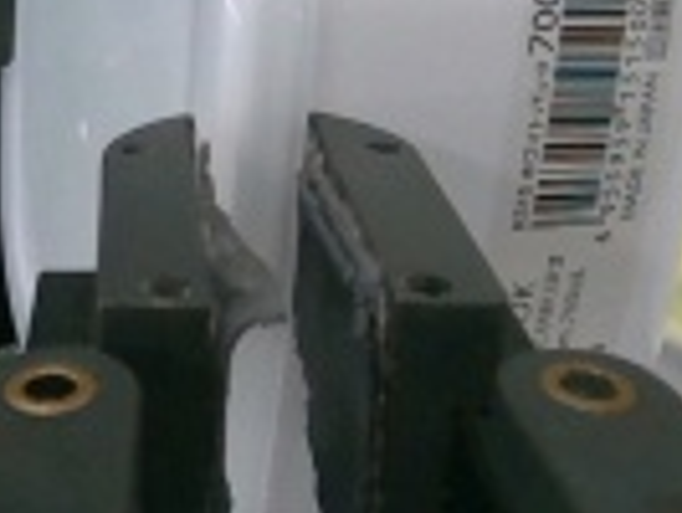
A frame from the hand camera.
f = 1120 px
How far away from the viewer does the spot at pixel 674,125 sit? [inches] Digits only.
6.6
Tell me how far into the scene the spot at pixel 658,2 sits, measured from the camera. [inches] Digits only.
6.2
How far does the camera sit from the spot at pixel 228,33? [inches] Digits only.
4.5
